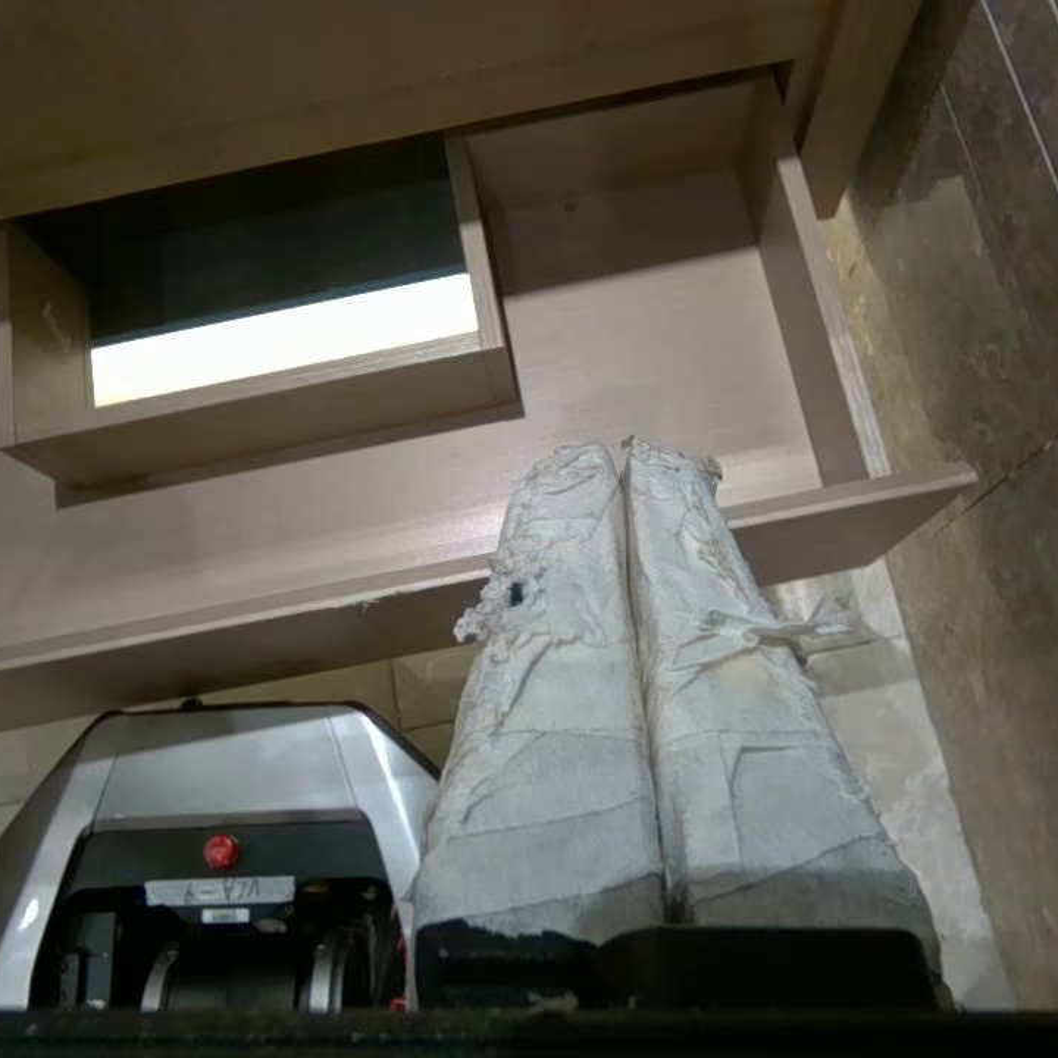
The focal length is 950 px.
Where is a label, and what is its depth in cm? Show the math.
Position in the image: (274, 886)
Edges: (146, 893), (294, 889)
Apparent size = √((294 − 146)² + (893 − 889)²) = 148 px
Physical size ≈ 12.3 cm
Distance from the camera = focal length × physical size / apparent size = 950 × 12.3 / 148 = 79.0 cm
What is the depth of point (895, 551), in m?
0.976
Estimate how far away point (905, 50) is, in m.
0.730
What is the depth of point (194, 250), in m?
0.936
